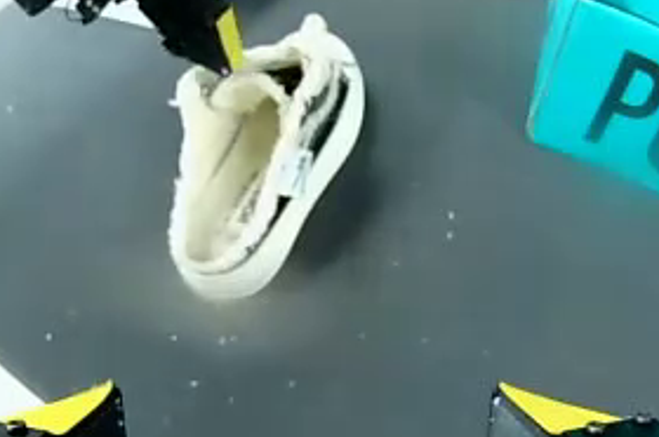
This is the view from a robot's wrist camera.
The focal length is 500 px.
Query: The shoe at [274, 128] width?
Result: About 11.7 centimetres.
